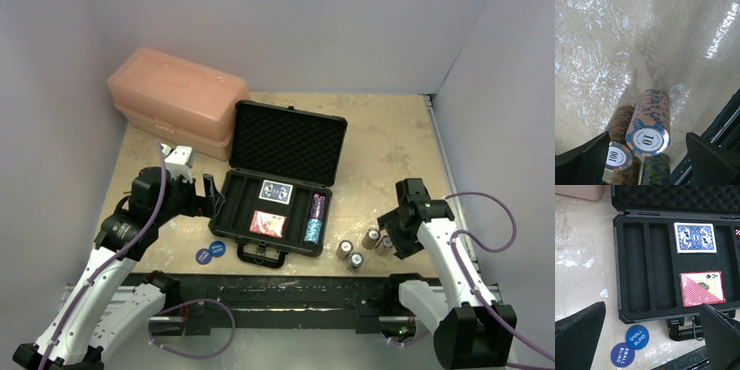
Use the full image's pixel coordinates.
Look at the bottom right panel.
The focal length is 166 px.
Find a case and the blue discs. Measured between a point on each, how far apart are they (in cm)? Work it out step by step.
Case: pixel (635, 262), depth ≈ 33.2 cm
Blue discs: pixel (638, 336), depth ≈ 34.0 cm
Offset in the image plane ≈ 15.2 cm
Depth offset = 34.0 - 33.2 = 0.8 cm
Straight-line distance = √(offset in the image plane² + depth offset²) = √(15.2² + 0.8²) = 15.2 cm
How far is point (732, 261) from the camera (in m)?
0.386
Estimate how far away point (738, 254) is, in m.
0.378
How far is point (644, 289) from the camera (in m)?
0.326
